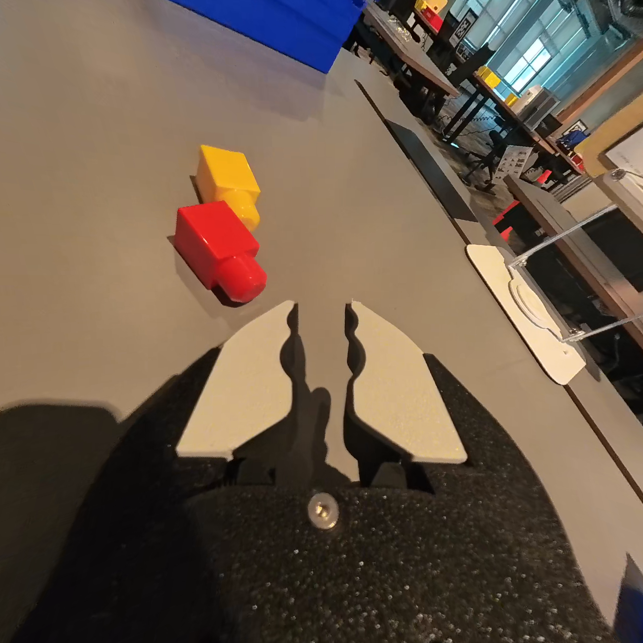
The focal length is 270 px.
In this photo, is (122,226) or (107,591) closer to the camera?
(107,591)

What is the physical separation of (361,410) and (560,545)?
4.3 cm

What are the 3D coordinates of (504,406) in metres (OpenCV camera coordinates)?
(0.180, 0.084, 0.266)

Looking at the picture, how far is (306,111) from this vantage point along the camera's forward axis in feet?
1.215

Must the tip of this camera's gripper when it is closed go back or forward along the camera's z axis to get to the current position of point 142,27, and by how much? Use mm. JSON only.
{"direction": "forward", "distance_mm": 132}

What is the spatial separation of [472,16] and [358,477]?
464.9 centimetres

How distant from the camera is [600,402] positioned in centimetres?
38.2

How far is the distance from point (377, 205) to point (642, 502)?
465 mm

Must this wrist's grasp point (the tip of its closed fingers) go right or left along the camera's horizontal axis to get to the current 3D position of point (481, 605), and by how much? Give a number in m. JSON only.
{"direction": "right", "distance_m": 0.023}

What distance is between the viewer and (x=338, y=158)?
0.347 m

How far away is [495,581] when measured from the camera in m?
0.041

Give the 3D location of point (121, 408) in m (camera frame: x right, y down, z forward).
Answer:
(-0.091, 0.039, 0.123)

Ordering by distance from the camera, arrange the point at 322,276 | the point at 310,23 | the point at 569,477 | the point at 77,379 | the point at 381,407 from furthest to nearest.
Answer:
the point at 310,23, the point at 569,477, the point at 322,276, the point at 77,379, the point at 381,407

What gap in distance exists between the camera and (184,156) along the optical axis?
216 mm

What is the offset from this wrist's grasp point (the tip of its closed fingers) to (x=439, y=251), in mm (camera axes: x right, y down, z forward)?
(159, -84, 219)

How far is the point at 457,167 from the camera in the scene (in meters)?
3.815

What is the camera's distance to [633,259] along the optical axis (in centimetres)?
215.0

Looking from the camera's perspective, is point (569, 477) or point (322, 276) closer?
point (322, 276)

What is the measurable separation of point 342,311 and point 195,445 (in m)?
0.168

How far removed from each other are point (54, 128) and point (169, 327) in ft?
0.511

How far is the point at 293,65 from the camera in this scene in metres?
0.426

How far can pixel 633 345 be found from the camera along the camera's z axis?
117.8 cm

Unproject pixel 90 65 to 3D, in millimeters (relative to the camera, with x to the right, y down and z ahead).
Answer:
(-183, -202, 213)

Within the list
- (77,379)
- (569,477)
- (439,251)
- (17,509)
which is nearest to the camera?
(17,509)

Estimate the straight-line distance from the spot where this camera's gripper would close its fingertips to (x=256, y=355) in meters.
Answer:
0.062

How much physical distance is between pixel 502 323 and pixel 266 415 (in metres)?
0.376

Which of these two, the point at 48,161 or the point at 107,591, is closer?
the point at 107,591
